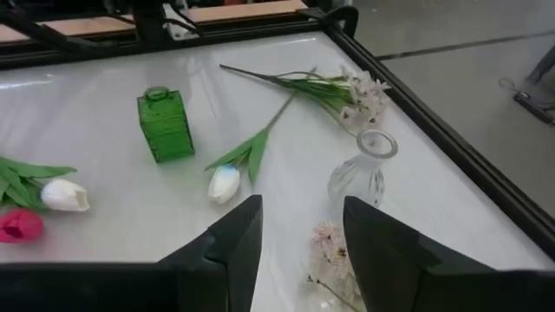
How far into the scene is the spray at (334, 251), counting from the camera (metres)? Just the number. 0.28
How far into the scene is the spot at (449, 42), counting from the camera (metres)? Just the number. 2.51
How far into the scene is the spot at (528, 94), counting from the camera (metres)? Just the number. 2.06
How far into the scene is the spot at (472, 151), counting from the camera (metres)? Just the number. 0.39
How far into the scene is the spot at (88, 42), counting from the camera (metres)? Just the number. 0.49
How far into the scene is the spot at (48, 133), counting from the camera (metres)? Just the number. 0.38
